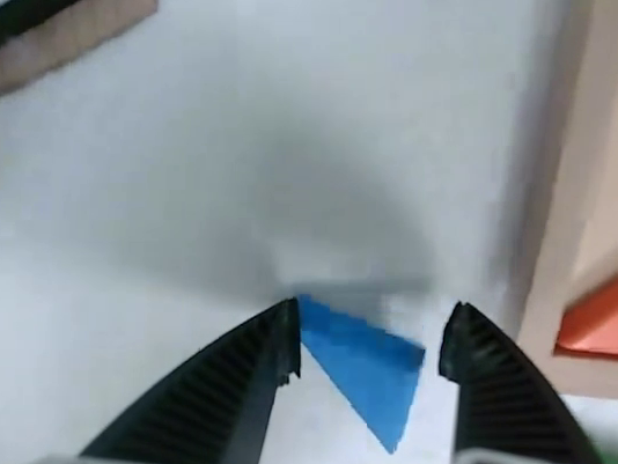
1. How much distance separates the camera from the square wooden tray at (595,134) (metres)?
roughly 0.115m
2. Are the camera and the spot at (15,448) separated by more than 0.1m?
yes
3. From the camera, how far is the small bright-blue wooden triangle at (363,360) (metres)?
roughly 0.118m
